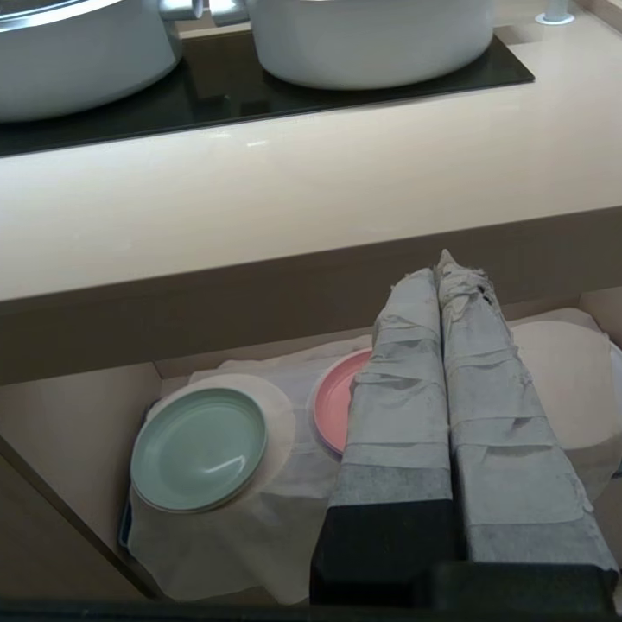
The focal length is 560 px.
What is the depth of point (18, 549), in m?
0.659
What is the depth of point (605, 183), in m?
0.471
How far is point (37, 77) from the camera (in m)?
0.620
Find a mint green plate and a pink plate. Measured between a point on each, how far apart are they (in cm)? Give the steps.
Mint green plate: pixel (199, 447), depth ≈ 78.6 cm
Pink plate: pixel (333, 385), depth ≈ 84.1 cm
Offset in the image plane ≈ 20.2 cm
Depth offset = 84.1 - 78.6 = 5.5 cm
Straight-line distance = √(offset in the image plane² + depth offset²) = √(20.2² + 5.5²) = 20.9 cm
